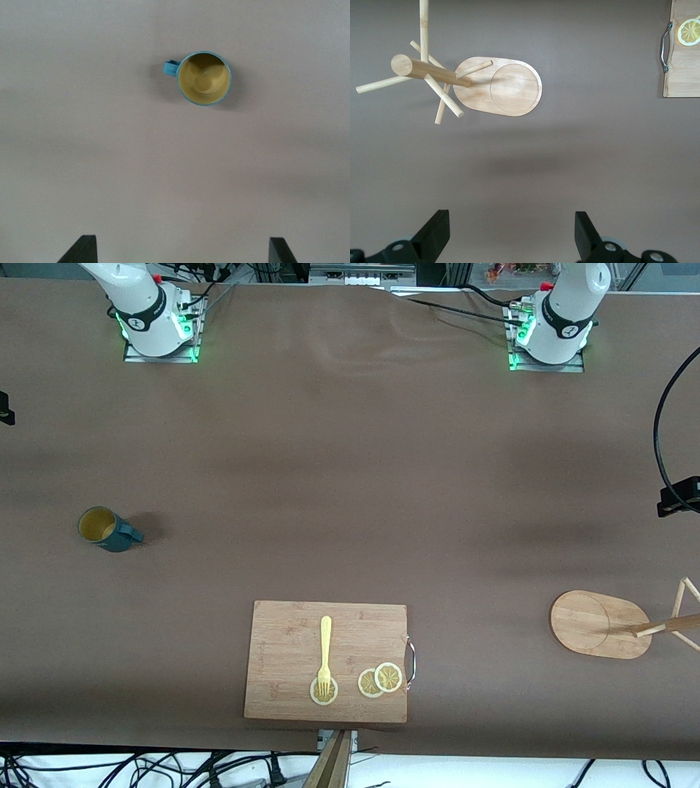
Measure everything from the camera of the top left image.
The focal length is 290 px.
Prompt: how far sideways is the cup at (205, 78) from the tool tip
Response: That's 1.4 centimetres to the right.

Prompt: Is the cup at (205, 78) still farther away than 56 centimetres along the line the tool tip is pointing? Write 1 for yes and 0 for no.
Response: 0

